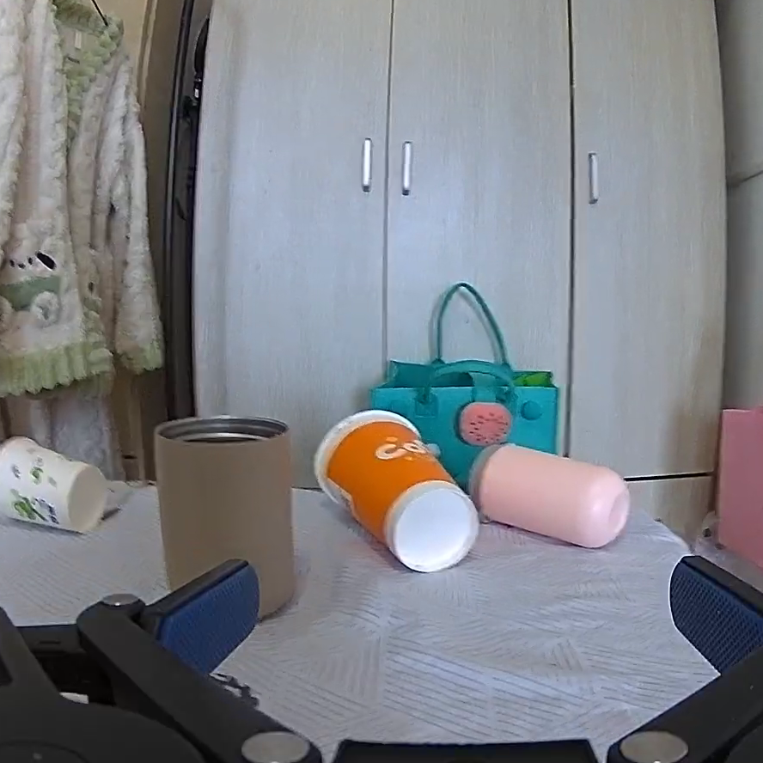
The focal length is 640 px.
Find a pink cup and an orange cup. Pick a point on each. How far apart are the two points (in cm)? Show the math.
Pink cup: at (542, 493), depth ≈ 46.0 cm
Orange cup: at (375, 466), depth ≈ 43.8 cm
Offset in the image plane ≈ 11.9 cm
Depth offset = 46.0 − 43.8 = 2.2 cm
Distance = √(offset in the image plane² + depth offset²) = √(11.9² + 2.2²) = 12.1 cm
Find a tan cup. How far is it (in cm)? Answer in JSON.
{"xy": [222, 473], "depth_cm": 29.9}
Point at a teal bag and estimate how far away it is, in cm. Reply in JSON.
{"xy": [466, 407], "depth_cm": 97.4}
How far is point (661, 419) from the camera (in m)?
1.277
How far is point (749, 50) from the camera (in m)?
1.088
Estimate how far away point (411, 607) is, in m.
0.355
